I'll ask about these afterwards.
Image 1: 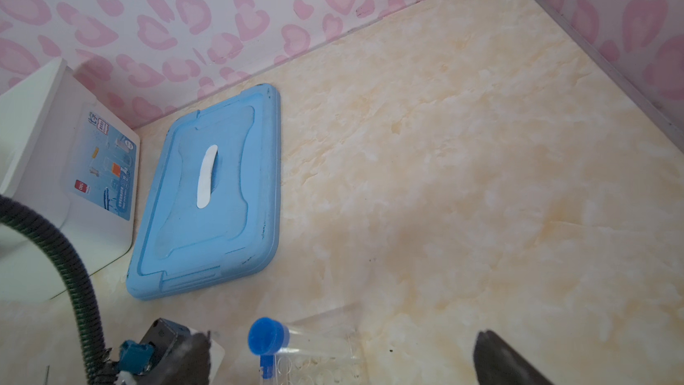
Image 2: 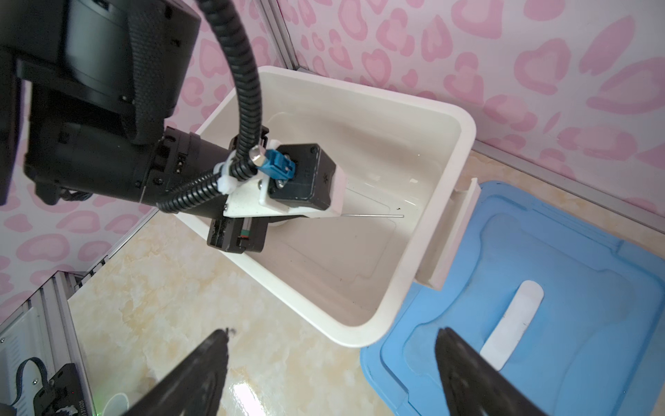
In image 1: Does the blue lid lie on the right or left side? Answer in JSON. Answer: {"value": "left"}
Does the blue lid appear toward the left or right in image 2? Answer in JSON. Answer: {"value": "right"}
